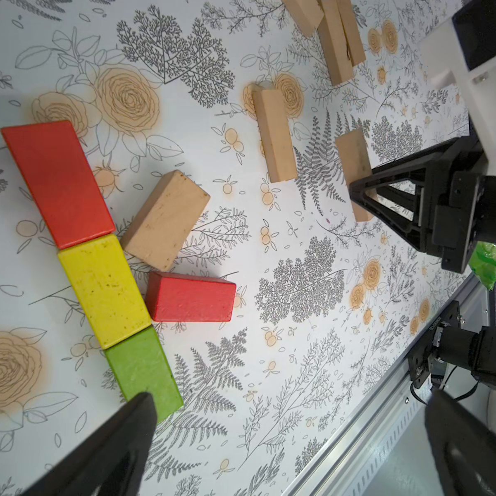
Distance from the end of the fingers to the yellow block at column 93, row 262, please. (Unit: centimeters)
The gap is 13.3cm.

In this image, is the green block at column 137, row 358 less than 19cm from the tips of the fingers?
yes

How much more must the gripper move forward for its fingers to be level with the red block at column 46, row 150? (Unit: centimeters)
The red block at column 46, row 150: 8.6cm.

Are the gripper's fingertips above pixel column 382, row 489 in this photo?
Yes.

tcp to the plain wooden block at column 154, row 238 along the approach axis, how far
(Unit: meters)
0.099m along the approach axis.

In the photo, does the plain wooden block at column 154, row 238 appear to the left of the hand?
yes

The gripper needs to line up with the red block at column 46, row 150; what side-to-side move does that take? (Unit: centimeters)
12.3cm left, approximately.

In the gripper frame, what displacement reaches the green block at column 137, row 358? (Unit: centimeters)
It's 9.4cm left, 5.1cm down and 6.4cm forward in the gripper's frame.

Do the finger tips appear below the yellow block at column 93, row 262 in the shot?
Yes.

